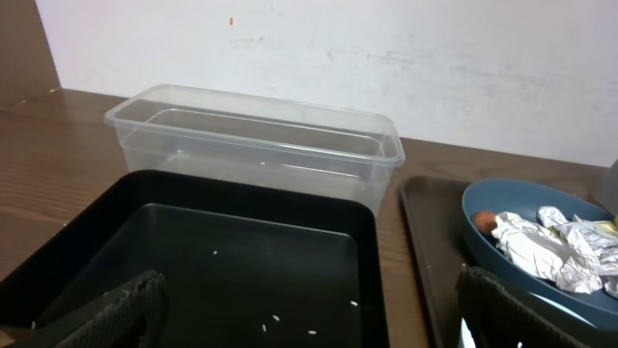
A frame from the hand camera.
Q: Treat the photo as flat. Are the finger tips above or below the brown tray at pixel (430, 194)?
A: below
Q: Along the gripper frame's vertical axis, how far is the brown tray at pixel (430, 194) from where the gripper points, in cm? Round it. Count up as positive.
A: -15
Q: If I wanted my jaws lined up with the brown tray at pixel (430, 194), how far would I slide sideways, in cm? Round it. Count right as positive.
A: 17
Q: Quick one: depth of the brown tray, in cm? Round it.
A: 45
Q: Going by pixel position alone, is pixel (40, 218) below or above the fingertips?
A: above
